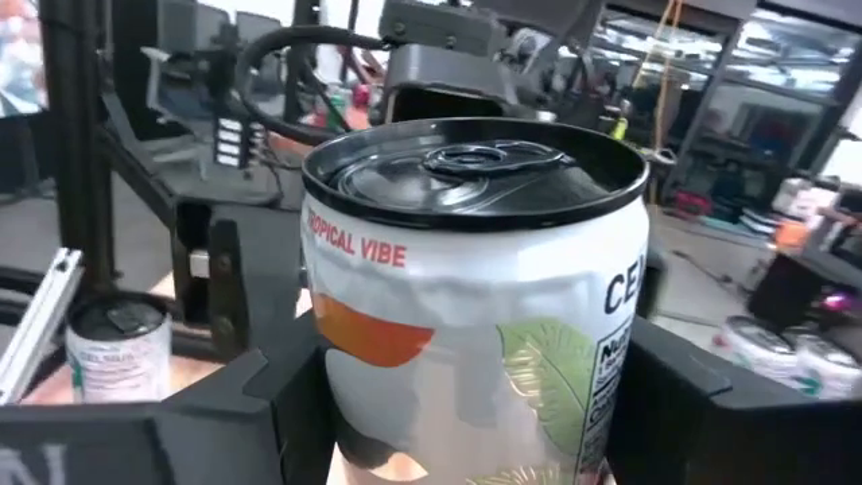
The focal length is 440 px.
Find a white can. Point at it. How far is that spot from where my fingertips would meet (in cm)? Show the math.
Where the fingertips would meet: pixel (470, 312), depth ≈ 10.9 cm
White can: pixel (474, 229), depth ≈ 5.0 cm
Forward = object depth - fingertip depth = 5.0 - 10.9 = -5.9 cm
Right of the fingertips ≈ -0.5 cm
Down from the fingertips ≈ -1.9 cm
Distance = √(forward² + right² + down²) = √((-5.9)² + (-0.5)² + (-1.9)²) = 6.2 cm
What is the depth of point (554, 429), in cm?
6.4
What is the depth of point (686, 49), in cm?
381.2
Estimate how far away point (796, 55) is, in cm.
372.7
